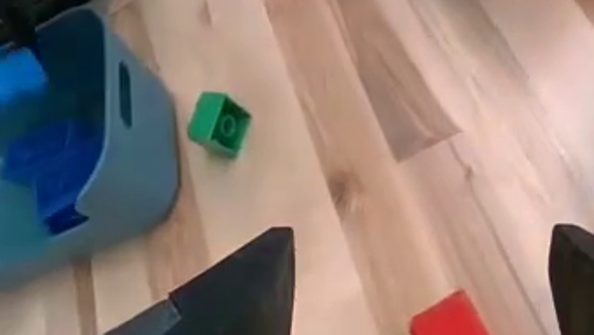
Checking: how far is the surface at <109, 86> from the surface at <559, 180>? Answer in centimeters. 25.6
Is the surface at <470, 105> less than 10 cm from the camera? No.
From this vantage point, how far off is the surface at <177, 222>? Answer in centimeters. 38.3
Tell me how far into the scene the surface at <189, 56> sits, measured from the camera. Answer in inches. 17.3
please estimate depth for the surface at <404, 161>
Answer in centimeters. 31.9
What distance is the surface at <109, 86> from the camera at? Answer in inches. 13.5
